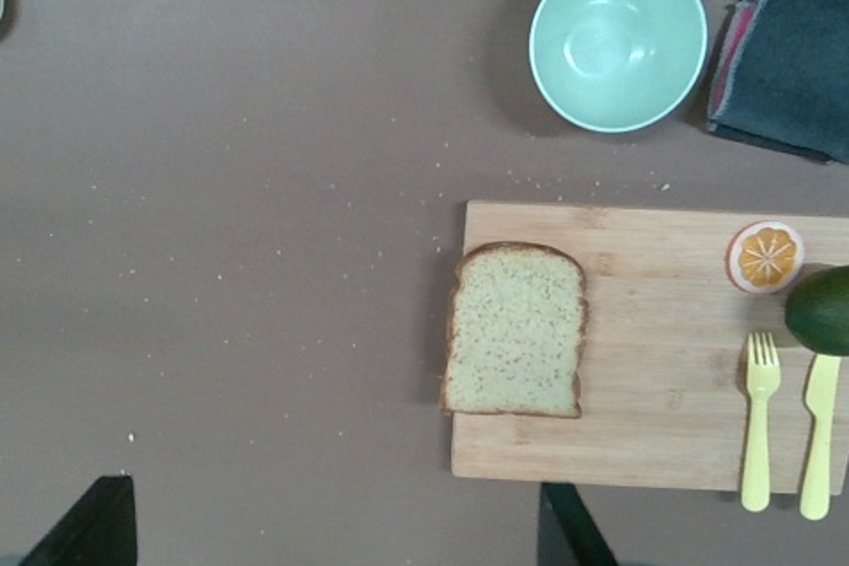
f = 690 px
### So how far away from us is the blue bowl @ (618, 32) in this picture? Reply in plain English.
About 50.1 centimetres.

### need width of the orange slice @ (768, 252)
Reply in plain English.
About 5.7 centimetres.

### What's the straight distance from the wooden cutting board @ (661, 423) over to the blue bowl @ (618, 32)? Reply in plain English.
roughly 31.5 centimetres

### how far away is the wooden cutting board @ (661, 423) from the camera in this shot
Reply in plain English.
The camera is 56.7 centimetres from the wooden cutting board @ (661, 423).

